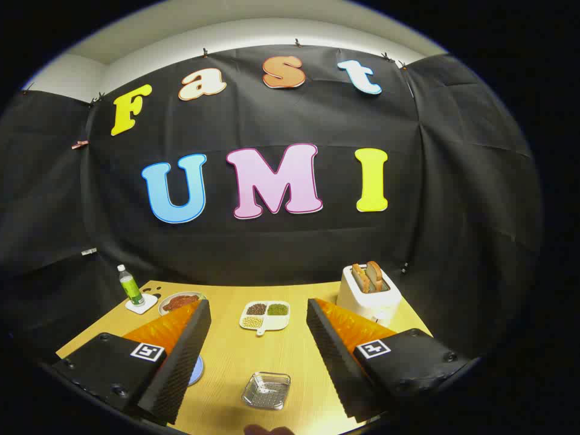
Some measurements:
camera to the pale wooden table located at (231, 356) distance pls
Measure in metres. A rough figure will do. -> 0.39 m
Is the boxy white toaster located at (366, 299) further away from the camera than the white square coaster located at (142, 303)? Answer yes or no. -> No
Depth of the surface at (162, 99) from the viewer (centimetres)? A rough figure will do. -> 66 cm
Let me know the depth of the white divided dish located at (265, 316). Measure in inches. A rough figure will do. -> 23 in
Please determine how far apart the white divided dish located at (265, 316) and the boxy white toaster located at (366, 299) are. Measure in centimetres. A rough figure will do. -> 35 cm
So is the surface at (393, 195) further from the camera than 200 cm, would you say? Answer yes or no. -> No
